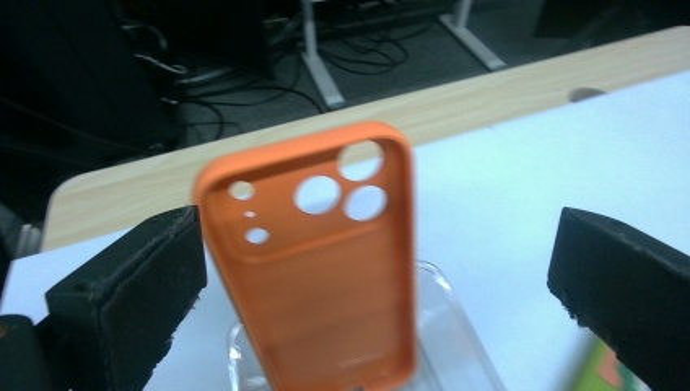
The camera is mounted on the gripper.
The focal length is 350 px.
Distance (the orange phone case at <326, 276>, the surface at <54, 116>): 1.233 m.
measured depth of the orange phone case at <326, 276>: 0.148 m.
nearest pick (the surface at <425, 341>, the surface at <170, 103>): The surface at <425, 341>.
